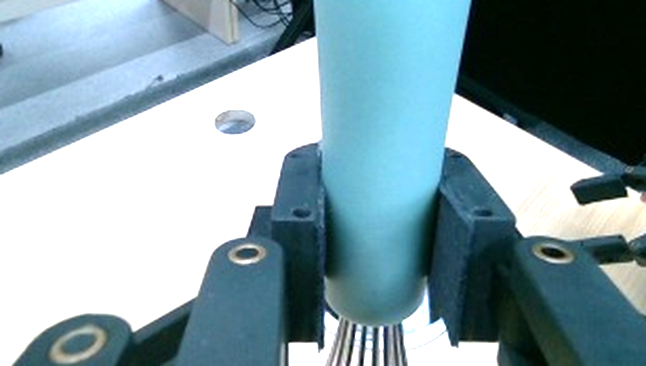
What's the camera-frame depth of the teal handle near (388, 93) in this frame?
7.1 cm
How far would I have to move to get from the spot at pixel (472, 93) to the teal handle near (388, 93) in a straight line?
146.6 cm
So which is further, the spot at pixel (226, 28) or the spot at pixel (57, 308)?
The spot at pixel (226, 28)
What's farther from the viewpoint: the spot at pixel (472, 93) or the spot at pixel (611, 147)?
The spot at pixel (472, 93)
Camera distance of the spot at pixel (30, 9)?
119.4 cm
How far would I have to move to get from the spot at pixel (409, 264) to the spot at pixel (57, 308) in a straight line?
36.6 cm
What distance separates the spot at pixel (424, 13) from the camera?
6.4 cm
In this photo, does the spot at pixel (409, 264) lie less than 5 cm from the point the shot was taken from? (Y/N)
N
